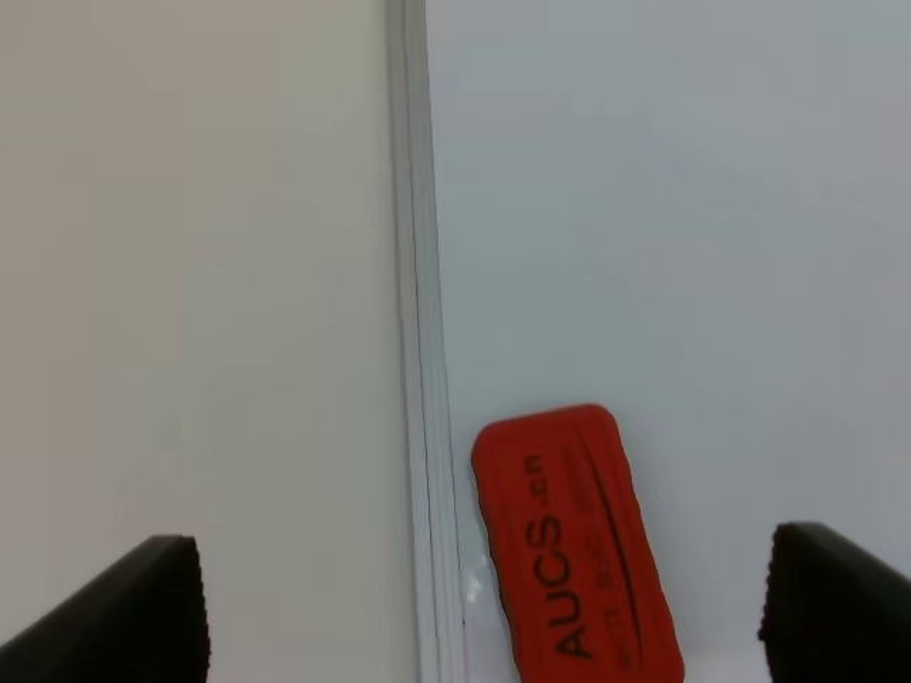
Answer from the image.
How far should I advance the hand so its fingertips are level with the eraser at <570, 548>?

Around 15.3 centimeters forward.

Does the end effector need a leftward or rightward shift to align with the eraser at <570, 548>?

right

